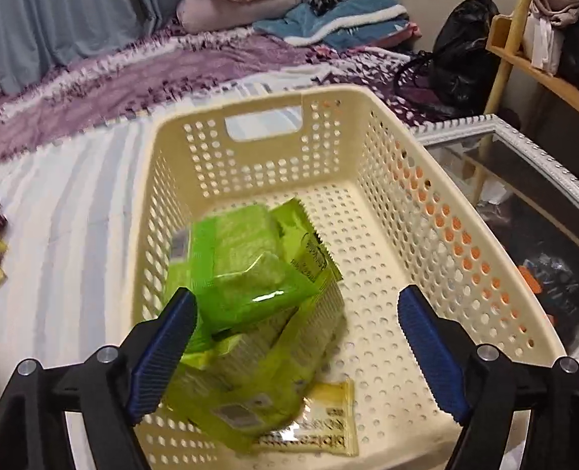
Give an estimate of the distance between the surface at (281, 350) and the surface at (270, 233). Measure in inches. Roughly is fine.
Answer: 2 inches
Can you estimate how far the surface at (378, 358) is from the surface at (224, 218)?
a. 9 inches
b. 6 inches
Answer: b.
Checking: how far is the surface at (378, 358) from my camera right now?
a. 3 inches
b. 8 inches
c. 5 inches
Answer: b.
Find the distance between the surface at (224, 218) and the camera.
a. 7 inches
b. 3 inches
c. 10 inches
d. 4 inches
Answer: a.
Guess how far the surface at (281, 350) is from the lens.
a. 6 inches
b. 4 inches
Answer: a.
Taking depth into account, what's the distance between the surface at (412, 154) and the surface at (100, 37)?
a. 107 inches
b. 37 inches
c. 63 inches
d. 181 inches
Answer: c.
